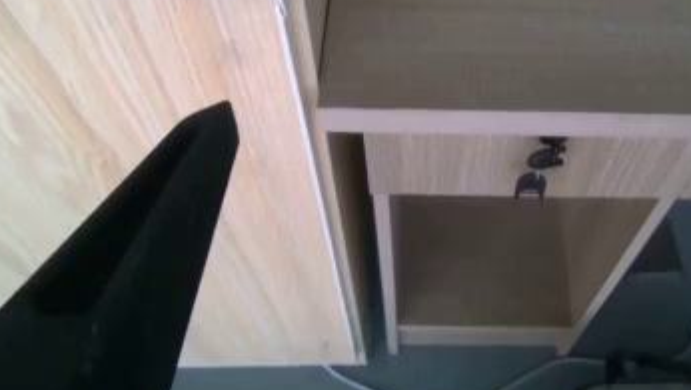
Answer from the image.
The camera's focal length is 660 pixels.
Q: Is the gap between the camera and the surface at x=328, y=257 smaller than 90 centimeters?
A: Yes.
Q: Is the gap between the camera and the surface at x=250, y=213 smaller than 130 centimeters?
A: Yes.
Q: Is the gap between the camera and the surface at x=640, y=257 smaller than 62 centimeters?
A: No.
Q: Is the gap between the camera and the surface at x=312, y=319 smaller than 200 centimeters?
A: Yes.
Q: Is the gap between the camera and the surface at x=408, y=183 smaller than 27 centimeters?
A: No.
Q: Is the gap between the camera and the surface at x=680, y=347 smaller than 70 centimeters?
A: No.
